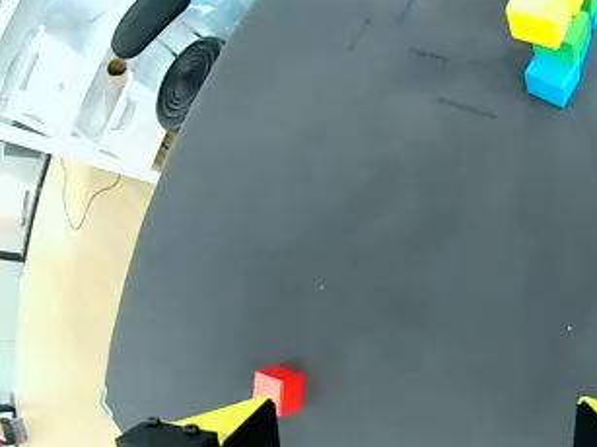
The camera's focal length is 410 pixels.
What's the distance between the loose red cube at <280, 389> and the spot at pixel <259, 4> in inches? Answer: around 16.3 inches
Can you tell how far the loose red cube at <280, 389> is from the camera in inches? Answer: around 11.7 inches
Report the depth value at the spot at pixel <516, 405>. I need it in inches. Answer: around 8.8 inches
